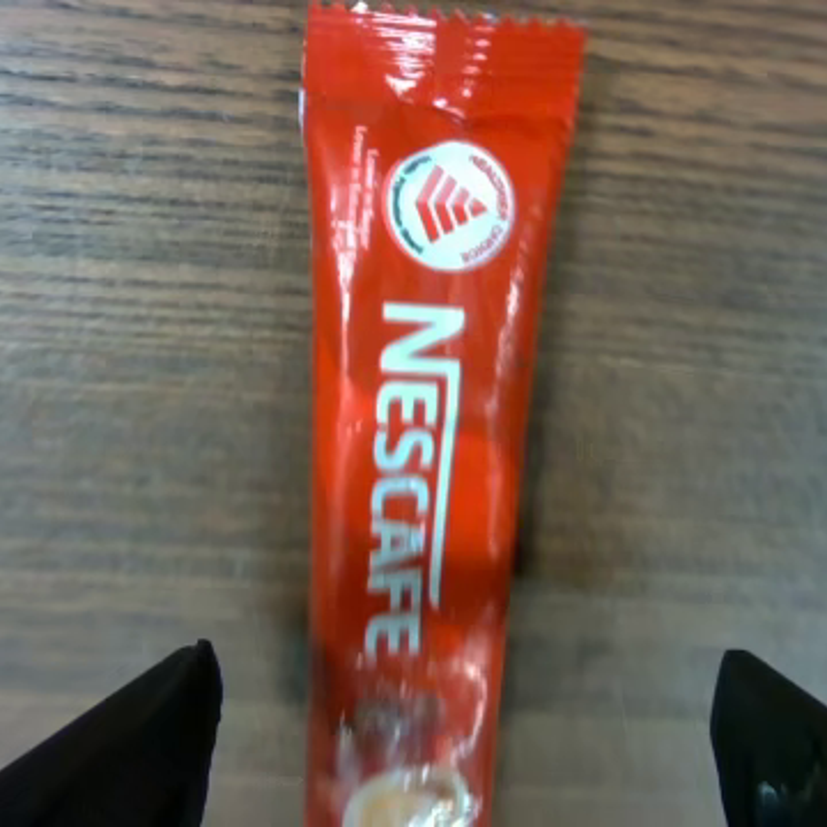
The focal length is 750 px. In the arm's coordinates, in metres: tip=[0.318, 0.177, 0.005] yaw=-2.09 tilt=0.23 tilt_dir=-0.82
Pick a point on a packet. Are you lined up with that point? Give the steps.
Packet: at (439, 93)
Going straight down, the gripper lands at: (462, 668)
Error right in the image ≈ -0.002 m
Error up in the image ≈ 0.072 m
Image right, in the arm's axes = (cos(yaw), sin(yaw)) = (cos(-2.09), sin(-2.09)) = (-0.496, -0.868)
Image up, in the arm's axes = (-sin(yaw), cos(yaw)) = (0.868, -0.496)
Move = error right × image right + error up × image up = -0.002 × (-0.496, -0.868) + 0.072 × (0.868, -0.496) = (0.063, -0.034) m
New position = tip + move = (0.318, 0.177) + (0.063, -0.034) = (0.381, 0.143) m
Distance to move = √(0.063² + (-0.034)²) = 0.072 m
Lined up (within 0.02 m)? 0.072 ≥ 0.02, so no
